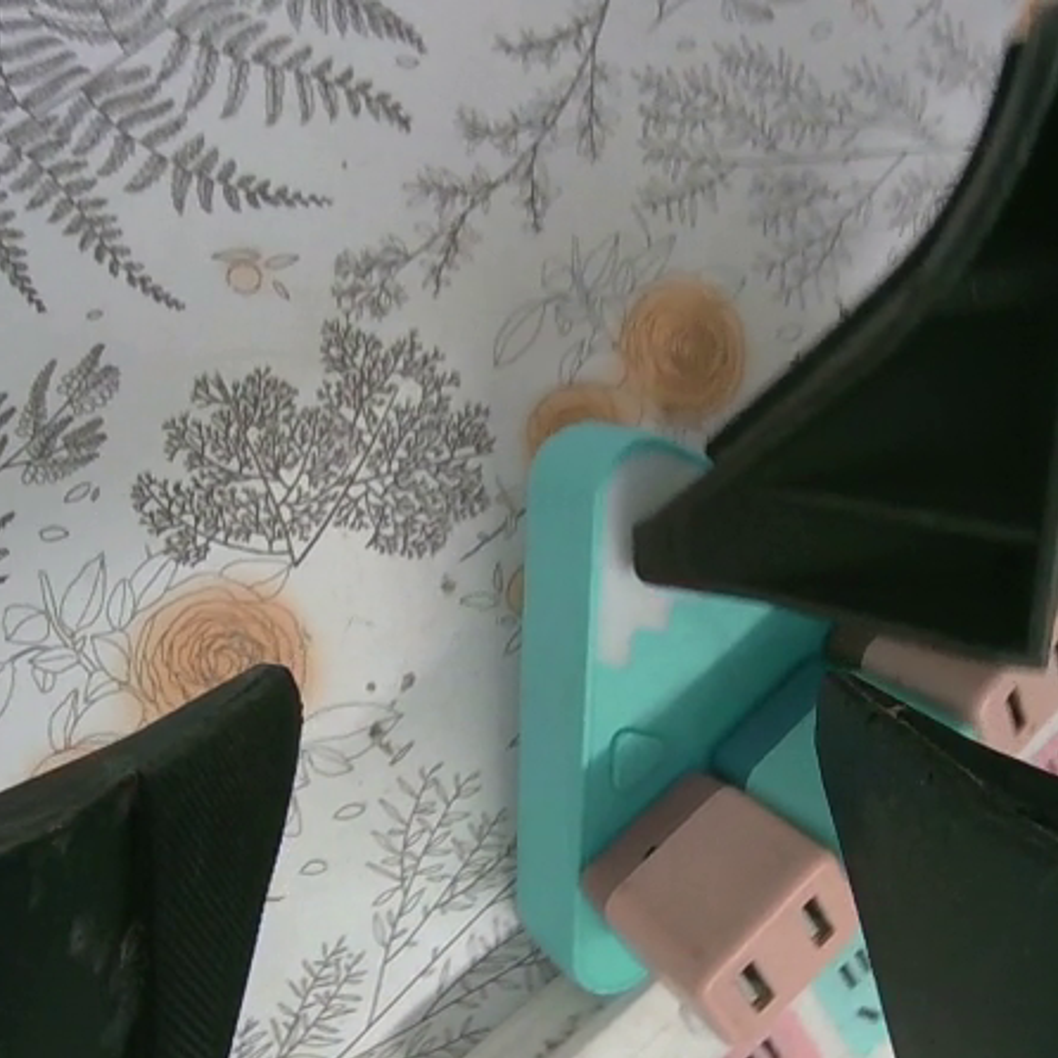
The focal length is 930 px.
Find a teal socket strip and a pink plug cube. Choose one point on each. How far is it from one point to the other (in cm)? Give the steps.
Teal socket strip: pixel (568, 689), depth ≈ 20.3 cm
Pink plug cube: pixel (717, 914), depth ≈ 18.4 cm
Offset across the image ≈ 5.1 cm
Depth offset = 20.3 - 18.4 = 1.9 cm
Straight-line distance = √(offset across the image² + depth offset²) = √(5.1² + 1.9²) = 5.4 cm
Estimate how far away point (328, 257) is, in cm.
22.2
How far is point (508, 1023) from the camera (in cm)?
24.5
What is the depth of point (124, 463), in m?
0.21
